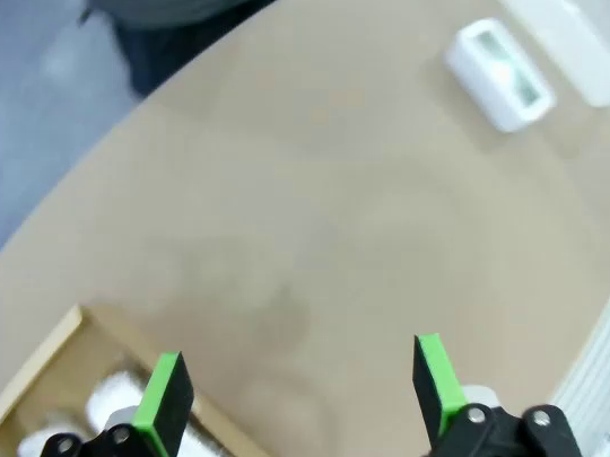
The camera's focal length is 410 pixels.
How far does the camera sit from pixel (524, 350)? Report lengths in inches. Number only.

17.0

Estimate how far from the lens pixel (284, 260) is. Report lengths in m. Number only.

0.403

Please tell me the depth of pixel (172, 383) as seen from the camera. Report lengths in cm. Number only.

12.2

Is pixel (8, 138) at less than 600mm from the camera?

no

